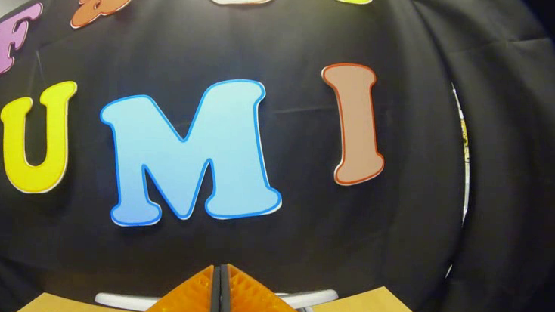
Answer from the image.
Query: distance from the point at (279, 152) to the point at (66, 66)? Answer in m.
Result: 0.567
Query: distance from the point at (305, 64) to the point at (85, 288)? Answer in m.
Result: 0.851
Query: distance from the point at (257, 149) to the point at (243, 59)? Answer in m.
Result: 0.216
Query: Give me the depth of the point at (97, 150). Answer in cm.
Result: 40.1
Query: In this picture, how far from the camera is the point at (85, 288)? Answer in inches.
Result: 16.0
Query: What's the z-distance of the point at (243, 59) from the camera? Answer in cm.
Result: 46.6
